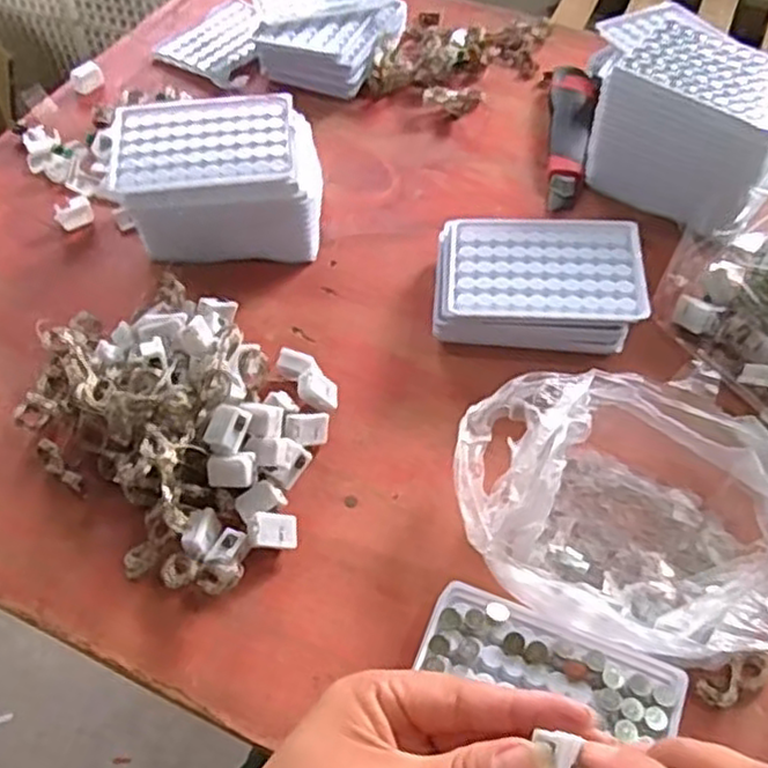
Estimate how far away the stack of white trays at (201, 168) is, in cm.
58.4
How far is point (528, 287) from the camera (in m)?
0.53
